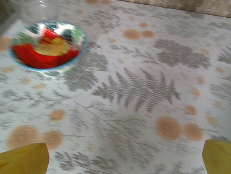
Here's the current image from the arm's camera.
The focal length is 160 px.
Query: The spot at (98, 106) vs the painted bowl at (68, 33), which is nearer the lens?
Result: spot at (98, 106)
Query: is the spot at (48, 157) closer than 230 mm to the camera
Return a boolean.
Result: true
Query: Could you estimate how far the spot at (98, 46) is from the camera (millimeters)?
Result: 362
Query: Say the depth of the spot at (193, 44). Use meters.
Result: 0.389
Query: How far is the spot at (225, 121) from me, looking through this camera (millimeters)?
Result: 268
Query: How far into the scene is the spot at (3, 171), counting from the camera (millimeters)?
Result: 65
